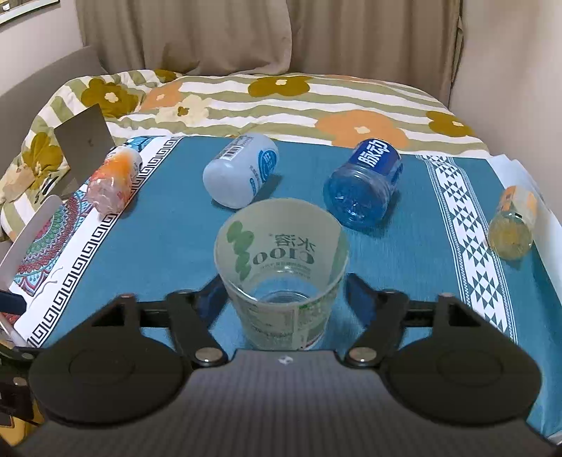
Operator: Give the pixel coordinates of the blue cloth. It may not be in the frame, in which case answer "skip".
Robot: x=169, y=225
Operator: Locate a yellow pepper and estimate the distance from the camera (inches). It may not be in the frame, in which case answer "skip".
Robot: skip
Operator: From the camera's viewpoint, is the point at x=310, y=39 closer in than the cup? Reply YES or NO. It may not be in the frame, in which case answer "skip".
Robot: NO
